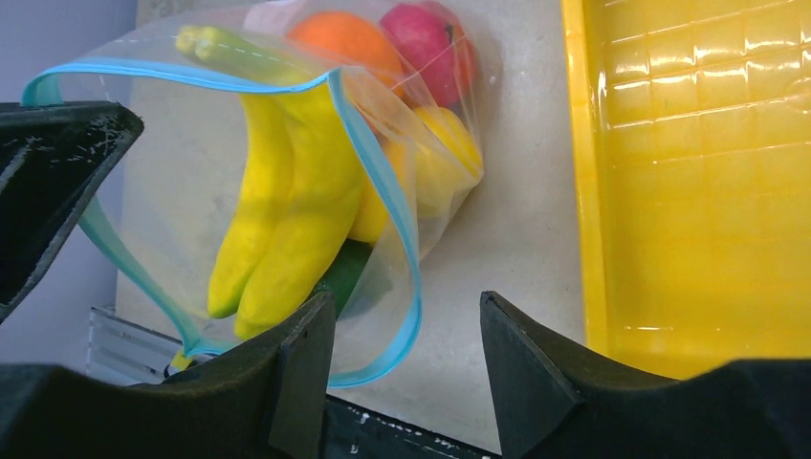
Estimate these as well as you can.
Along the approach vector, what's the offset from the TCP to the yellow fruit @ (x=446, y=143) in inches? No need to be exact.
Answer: Something like 5 inches.
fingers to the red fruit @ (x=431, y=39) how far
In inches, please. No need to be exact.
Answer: It's 8 inches.
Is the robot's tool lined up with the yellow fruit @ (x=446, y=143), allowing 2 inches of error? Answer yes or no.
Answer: yes
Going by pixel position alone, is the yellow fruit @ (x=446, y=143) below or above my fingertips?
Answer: In the shot, the yellow fruit @ (x=446, y=143) is above the fingertips.
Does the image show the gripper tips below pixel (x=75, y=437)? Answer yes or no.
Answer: No.
